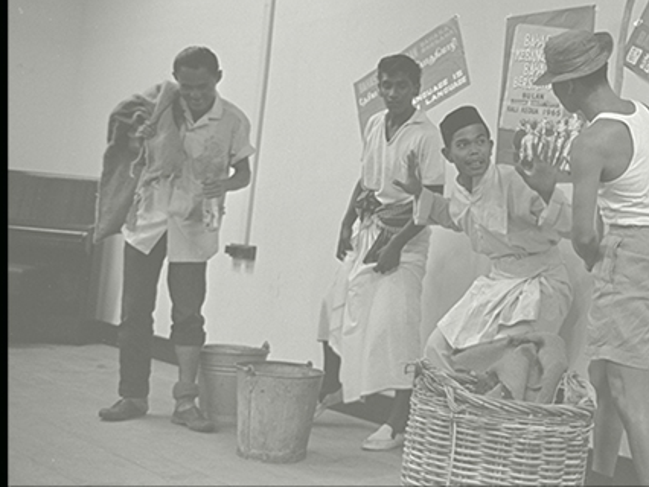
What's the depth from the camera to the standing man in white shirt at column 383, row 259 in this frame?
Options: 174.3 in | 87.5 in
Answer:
174.3 in
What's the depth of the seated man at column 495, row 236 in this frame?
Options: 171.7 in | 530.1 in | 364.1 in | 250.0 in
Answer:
171.7 in
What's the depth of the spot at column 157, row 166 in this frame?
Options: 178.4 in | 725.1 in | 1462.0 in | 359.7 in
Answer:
178.4 in
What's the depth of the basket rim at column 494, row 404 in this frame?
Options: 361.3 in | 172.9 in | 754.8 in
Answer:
172.9 in
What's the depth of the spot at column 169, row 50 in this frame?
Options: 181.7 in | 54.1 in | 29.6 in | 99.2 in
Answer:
181.7 in
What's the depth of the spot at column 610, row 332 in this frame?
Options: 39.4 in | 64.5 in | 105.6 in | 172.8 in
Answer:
172.8 in
